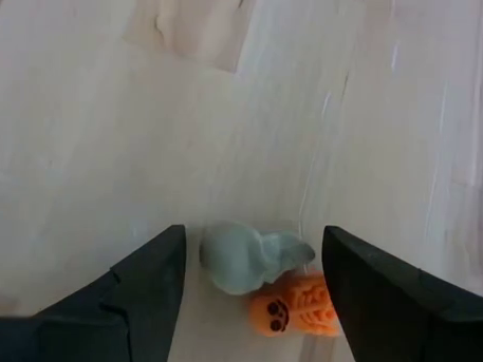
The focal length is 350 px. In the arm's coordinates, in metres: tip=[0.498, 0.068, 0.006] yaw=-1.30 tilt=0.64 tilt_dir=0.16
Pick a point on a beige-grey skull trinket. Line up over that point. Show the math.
Beige-grey skull trinket: at (251, 259)
Going straight down, the gripper lands at: (262, 246)
Error right in the image ~ -0.005 m
Error up in the image ~ -0.005 m
Image right, in the arm's axes = (cos(yaw), sin(yaw)) = (cos(-1.30), sin(-1.30)) = (0.267, -0.964)
Image up, in the arm's axes = (-sin(yaw), cos(yaw)) = (0.964, 0.267)
Move = error right * image right + error up * image up = -0.005 * (0.267, -0.964) + (-0.005) * (0.964, 0.267) = (-0.006, 0.003) m
New position = tip + move = (0.498, 0.068) + (-0.006, 0.003) = (0.492, 0.071) m
Distance to move = sqrt((-0.006)**2 + 0.003**2) = 0.007 m
Lined up before the move (within 0.02 m)? 0.007 < 0.02, so yes
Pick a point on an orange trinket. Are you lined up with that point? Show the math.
Orange trinket: at (300, 307)
Going straight down, the gripper lands at: (262, 246)
Error right in the image ~ 0.010 m
Error up in the image ~ -0.018 m
Image right, in the arm's axes = (cos(yaw), sin(yaw)) = (cos(-1.30), sin(-1.30)) = (0.267, -0.964)
Image up, in the arm's axes = (-sin(yaw), cos(yaw)) = (0.964, 0.267)
Move = error right * image right + error up * image up = 0.010 * (0.267, -0.964) + (-0.018) * (0.964, 0.267) = (-0.015, -0.014) m
New position = tip + move = (0.498, 0.068) + (-0.015, -0.014) = (0.483, 0.054) m
Distance to move = sqrt((-0.015)**2 + (-0.014)**2) = 0.021 m
Lined up (within 0.02 m)? 0.021 >= 0.02, so no
